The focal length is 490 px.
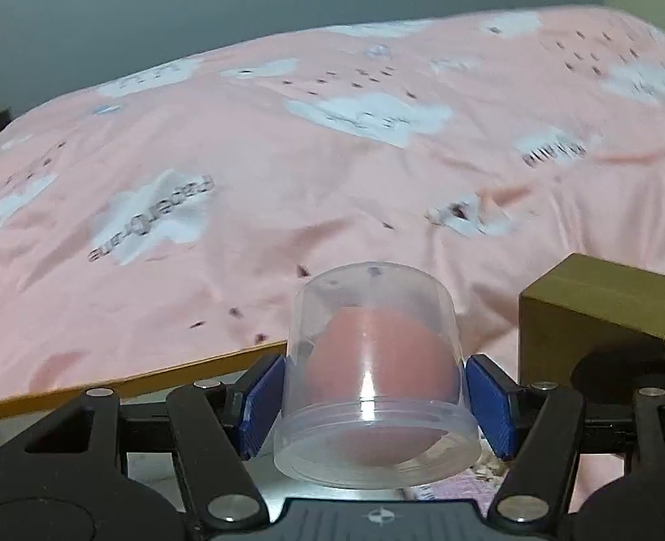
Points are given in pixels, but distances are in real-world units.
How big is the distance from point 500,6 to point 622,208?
205.8cm

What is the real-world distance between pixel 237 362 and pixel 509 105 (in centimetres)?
62.7

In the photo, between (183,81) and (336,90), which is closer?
(336,90)

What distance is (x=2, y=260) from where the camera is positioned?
0.500 metres

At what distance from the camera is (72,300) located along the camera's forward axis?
457 millimetres

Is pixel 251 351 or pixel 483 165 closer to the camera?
pixel 251 351

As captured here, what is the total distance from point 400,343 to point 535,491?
0.074 m

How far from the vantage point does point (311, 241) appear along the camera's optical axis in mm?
467

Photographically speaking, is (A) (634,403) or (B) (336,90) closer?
(A) (634,403)

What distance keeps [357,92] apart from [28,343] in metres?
0.580

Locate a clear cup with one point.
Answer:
(375, 368)

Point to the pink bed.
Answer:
[312, 176]

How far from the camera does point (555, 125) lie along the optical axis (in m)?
0.626

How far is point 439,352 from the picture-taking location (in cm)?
13.6

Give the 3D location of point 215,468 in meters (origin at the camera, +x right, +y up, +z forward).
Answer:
(-0.020, -0.032, 0.075)

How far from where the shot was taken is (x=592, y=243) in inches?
13.65

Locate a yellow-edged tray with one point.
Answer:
(169, 375)

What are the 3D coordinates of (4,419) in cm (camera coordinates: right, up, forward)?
(-18.4, -8.4, 22.1)

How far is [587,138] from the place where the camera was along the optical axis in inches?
23.24

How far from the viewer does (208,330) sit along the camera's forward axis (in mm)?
369
